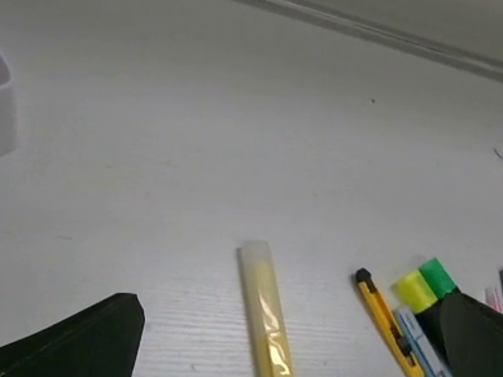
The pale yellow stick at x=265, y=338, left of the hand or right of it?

left

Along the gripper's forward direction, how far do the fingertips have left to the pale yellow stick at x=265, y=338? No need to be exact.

10 centimetres

